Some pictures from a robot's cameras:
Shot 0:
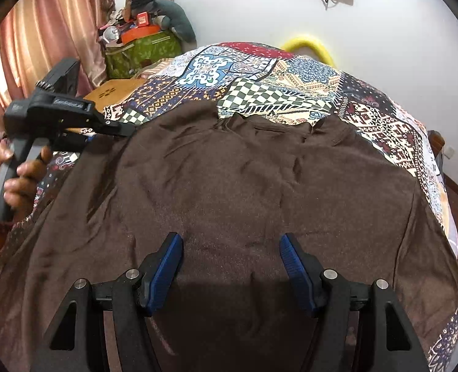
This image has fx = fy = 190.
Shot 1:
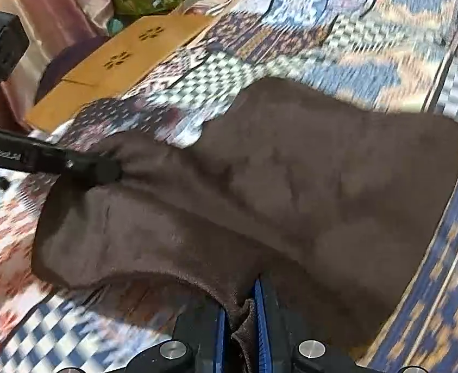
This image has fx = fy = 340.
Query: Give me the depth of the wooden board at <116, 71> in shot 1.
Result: 79.7 cm.
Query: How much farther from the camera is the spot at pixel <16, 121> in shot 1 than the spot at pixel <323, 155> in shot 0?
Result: 134.0 cm.
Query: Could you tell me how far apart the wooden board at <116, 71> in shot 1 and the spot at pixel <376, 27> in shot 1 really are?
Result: 62.0 cm.
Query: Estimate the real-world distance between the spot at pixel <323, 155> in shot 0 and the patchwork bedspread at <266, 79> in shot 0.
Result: 31.3 cm.
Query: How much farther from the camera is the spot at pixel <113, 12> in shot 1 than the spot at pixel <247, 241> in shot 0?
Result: 160.0 cm.
